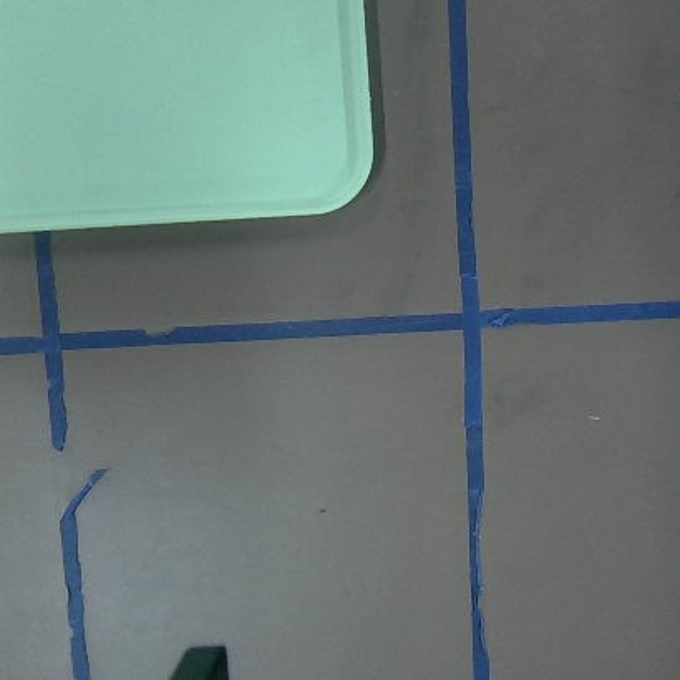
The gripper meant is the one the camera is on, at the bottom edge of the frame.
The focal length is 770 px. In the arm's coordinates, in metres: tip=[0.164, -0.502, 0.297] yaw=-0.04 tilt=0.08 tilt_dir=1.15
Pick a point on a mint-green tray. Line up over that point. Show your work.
Mint-green tray: pixel (35, 105)
Going straight down, the gripper lands at: (411, 465)
Error right in the picture ~ -0.206 m
Error up in the picture ~ 0.210 m
Picture right, in the arm's axes = (cos(yaw), sin(yaw)) = (cos(-0.04), sin(-0.04)) = (0.999, -0.040)
Picture up, in the arm's axes = (-sin(yaw), cos(yaw)) = (0.040, 0.999)
Move = error right * picture right + error up * picture up = -0.206 * (0.999, -0.040) + 0.210 * (0.040, 0.999) = (-0.197, 0.218) m
Target = tip + move = (0.164, -0.502) + (-0.197, 0.218) = (-0.033, -0.284) m
Distance to move = sqrt((-0.197)**2 + 0.218**2) = 0.294 m
Already lined up (within 0.02 m)? 0.294 >= 0.02, so no
